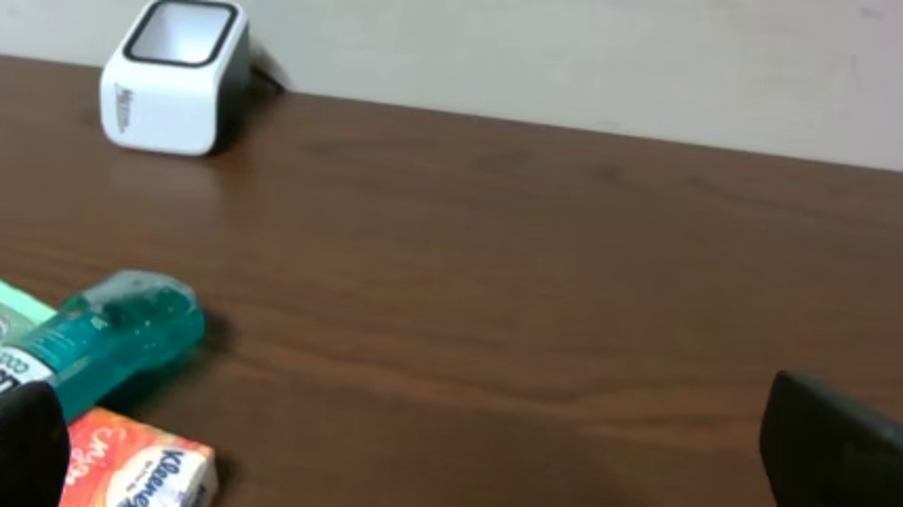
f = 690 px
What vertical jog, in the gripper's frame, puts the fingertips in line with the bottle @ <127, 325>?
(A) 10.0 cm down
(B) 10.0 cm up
(A)
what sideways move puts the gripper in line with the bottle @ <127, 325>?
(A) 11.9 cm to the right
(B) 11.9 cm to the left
(B)
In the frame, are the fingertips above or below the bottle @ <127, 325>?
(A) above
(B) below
(B)
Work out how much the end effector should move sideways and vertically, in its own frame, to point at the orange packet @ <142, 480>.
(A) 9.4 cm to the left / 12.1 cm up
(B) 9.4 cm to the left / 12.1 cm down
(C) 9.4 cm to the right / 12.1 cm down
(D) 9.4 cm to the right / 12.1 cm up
(B)
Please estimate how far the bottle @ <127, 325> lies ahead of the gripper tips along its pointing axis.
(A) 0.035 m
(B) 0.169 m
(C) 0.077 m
(B)
